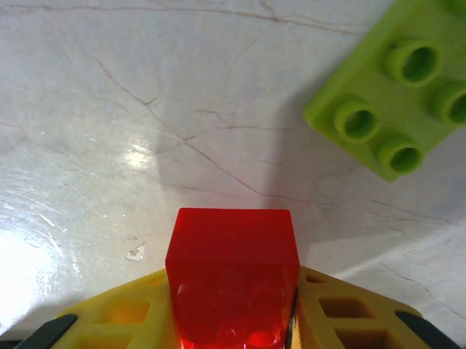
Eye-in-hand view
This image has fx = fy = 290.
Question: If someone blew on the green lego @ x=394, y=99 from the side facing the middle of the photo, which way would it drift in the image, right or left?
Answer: right

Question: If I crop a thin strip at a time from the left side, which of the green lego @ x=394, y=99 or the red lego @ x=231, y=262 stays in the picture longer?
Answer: the green lego

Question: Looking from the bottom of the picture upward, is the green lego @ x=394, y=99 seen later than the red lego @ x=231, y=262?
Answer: yes

